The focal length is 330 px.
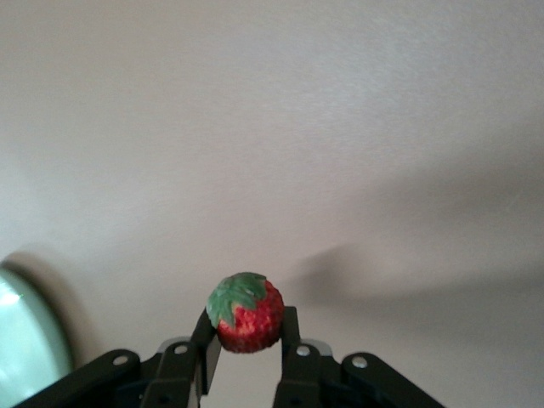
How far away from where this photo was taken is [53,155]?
11.13 inches

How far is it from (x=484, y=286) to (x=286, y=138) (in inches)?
4.93

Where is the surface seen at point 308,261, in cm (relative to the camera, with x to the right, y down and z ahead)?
(2.1, 3.3, 19.5)

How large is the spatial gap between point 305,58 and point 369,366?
0.146 m

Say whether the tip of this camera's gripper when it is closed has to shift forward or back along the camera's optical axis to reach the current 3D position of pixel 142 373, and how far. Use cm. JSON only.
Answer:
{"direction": "back", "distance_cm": 5.2}

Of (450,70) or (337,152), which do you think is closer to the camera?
(450,70)

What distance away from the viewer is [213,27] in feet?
0.628

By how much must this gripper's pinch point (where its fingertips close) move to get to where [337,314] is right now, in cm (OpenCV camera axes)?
(4.8, 0.5, 3.0)

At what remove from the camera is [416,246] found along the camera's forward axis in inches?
6.57

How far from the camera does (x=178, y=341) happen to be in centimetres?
12.3

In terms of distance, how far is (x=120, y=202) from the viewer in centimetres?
25.8

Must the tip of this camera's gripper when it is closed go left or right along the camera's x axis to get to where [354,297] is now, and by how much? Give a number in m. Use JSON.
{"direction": "right", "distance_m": 0.057}

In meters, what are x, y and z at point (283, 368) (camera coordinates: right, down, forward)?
(0.003, 0.054, 0.109)

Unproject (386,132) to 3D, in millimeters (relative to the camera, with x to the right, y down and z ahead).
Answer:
(55, -36, 162)

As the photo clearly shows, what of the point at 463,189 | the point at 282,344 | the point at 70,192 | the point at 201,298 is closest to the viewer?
the point at 282,344

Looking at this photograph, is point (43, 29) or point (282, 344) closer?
point (282, 344)

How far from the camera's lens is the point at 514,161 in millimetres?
141

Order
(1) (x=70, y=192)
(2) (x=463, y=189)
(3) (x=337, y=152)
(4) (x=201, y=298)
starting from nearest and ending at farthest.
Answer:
(2) (x=463, y=189), (3) (x=337, y=152), (4) (x=201, y=298), (1) (x=70, y=192)

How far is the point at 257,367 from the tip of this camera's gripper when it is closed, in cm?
8.7

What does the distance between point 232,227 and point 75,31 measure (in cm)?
18.8

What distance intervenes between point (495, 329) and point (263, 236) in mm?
131

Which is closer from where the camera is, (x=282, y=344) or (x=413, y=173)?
(x=282, y=344)

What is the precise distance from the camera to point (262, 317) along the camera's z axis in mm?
134

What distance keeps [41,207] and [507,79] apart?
0.365m

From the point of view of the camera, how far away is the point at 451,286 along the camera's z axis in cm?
16.3

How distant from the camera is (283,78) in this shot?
17.9 cm
